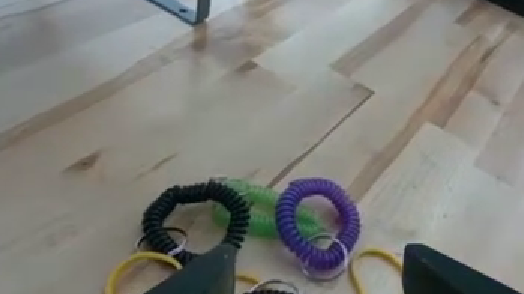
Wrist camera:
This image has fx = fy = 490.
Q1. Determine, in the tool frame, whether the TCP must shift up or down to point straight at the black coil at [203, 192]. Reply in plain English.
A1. The gripper should go down.

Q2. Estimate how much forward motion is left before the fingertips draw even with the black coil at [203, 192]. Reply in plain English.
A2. Estimated 13.1 cm.

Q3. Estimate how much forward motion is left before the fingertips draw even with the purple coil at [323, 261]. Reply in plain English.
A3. Estimated 11.2 cm.

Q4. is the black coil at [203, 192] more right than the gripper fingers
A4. No

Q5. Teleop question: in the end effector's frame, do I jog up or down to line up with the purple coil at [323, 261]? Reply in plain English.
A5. The gripper should go down.

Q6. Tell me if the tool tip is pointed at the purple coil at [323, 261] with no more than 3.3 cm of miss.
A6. No

